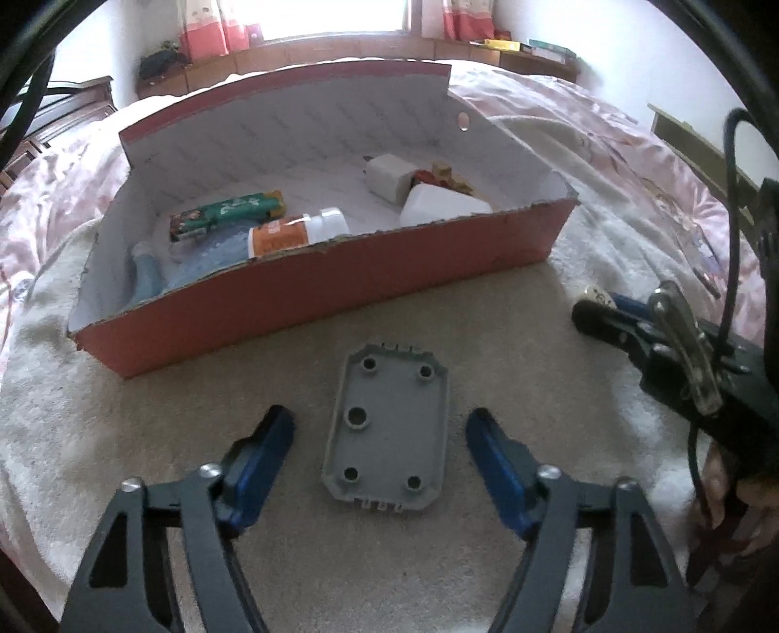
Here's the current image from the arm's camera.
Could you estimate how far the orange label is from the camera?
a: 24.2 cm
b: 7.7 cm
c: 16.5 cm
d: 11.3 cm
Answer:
d
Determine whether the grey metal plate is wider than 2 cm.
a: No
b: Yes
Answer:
b
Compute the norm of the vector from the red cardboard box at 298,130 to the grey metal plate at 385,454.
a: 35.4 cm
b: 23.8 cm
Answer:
b
